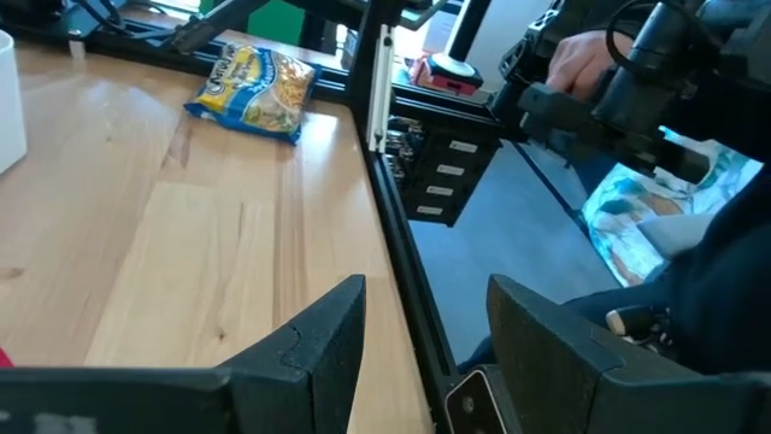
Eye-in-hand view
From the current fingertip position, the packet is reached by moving 0.151 m left, 0.040 m up and 0.324 m forward.
